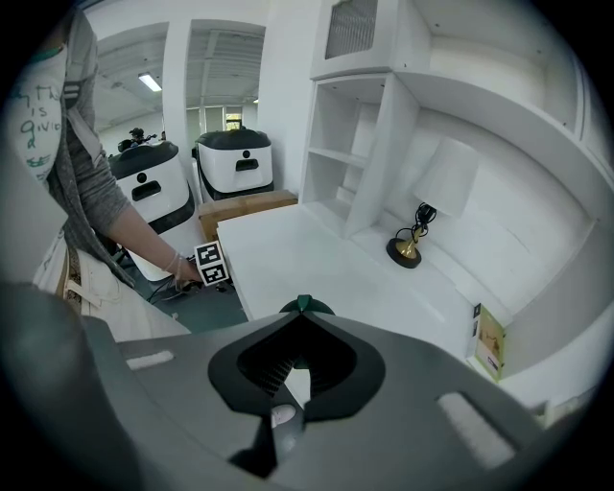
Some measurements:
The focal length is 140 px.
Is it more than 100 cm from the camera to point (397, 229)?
Nope.

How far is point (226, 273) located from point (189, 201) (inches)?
31.4 in.

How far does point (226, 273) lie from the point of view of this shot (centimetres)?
34.2 cm.

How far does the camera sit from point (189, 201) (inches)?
31.2 in.

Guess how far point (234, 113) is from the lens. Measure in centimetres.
408.2 cm.

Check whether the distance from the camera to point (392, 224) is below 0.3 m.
Nope.

